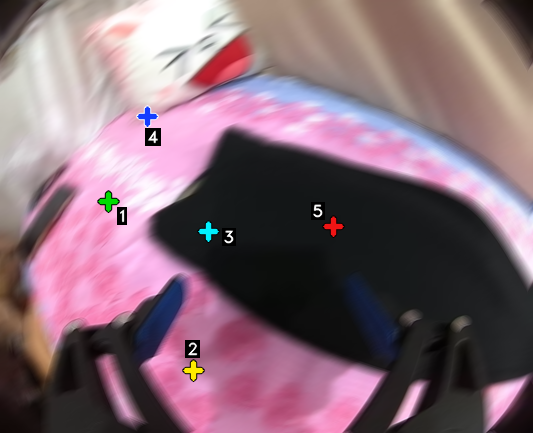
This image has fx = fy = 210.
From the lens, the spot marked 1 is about 23.0 cm away.
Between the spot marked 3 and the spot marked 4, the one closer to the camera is the spot marked 3.
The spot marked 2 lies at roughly 12.3 cm from the camera.
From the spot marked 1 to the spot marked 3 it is 18.2 cm.
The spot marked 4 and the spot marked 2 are 49.9 cm apart.
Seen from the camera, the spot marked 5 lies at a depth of 18.0 cm.
